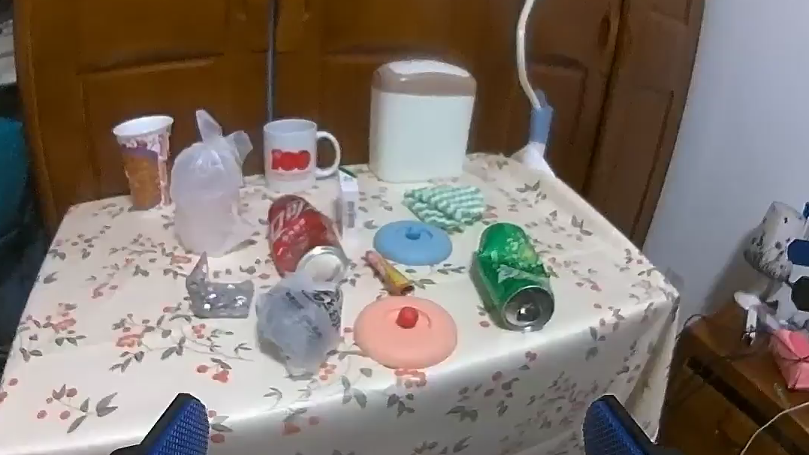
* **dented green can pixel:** column 510, row 273
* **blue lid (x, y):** column 412, row 239
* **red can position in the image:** column 307, row 236
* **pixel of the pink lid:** column 405, row 326
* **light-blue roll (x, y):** no light-blue roll visible
